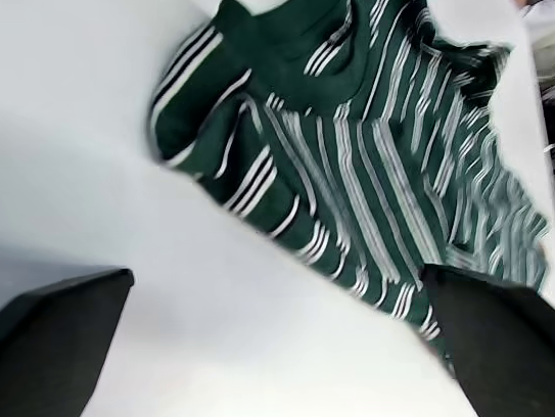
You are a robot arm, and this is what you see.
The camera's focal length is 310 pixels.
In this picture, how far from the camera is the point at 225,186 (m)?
0.135 m
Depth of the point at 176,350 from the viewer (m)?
0.112 m
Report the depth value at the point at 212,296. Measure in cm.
12.5 cm
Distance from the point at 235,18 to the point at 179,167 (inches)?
3.0 in
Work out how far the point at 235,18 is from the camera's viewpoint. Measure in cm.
15.2 cm
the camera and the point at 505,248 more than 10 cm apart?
Yes
